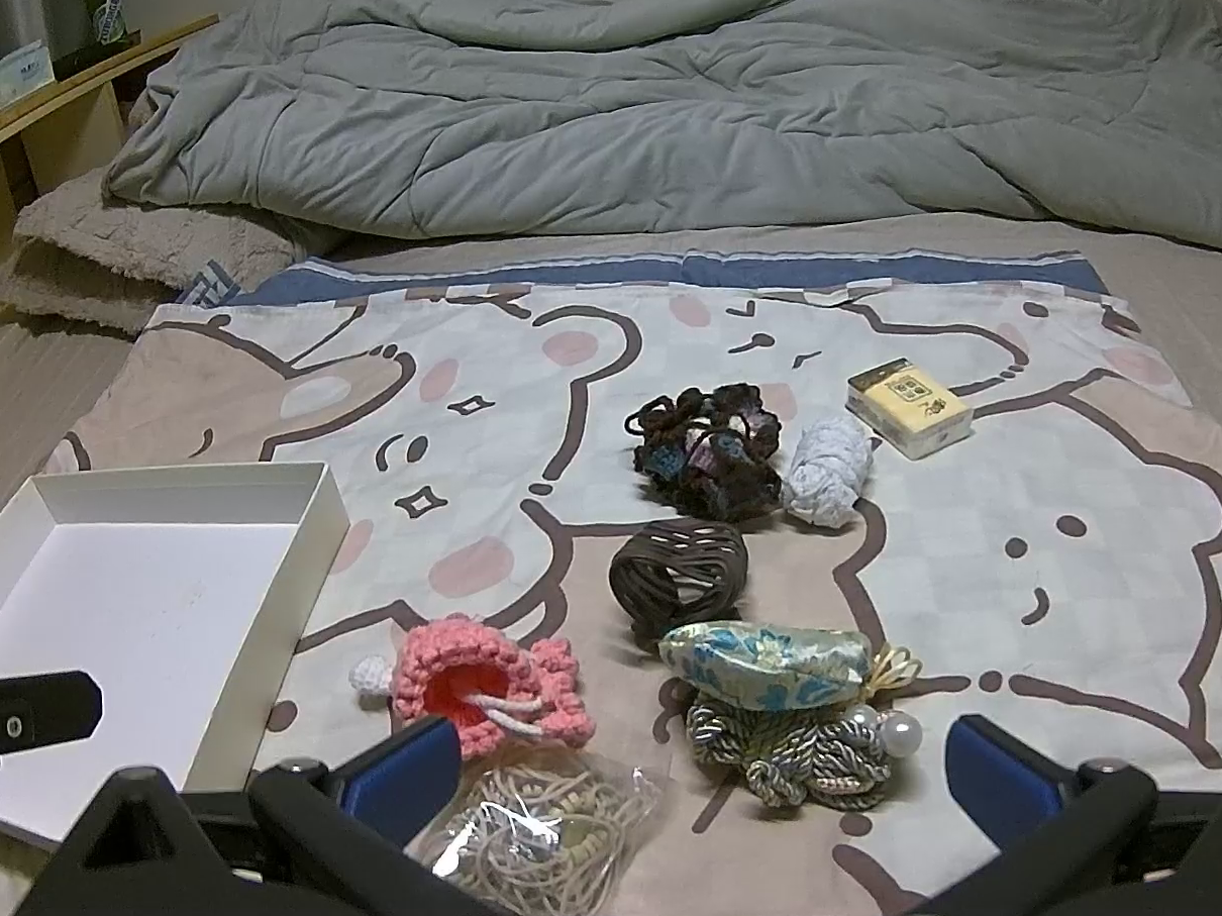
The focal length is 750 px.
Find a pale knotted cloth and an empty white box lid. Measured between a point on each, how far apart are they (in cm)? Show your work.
Pale knotted cloth: pixel (830, 472), depth: about 41.4 cm
Empty white box lid: pixel (138, 603), depth: about 38.8 cm
Offset in the image plane: about 44.8 cm
Depth offset = 41.4 - 38.8 = 2.6 cm
Straight-line distance = sqrt(offset in the image plane^2 + depth offset^2) = sqrt(44.8^2 + 2.6^2) = 44.9 cm
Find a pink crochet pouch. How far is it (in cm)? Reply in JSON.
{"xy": [487, 679], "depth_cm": 27.6}
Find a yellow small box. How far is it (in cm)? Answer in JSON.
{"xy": [911, 406], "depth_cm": 46.7}
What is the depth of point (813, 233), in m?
0.730
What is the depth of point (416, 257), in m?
0.749
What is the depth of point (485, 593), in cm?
39.5
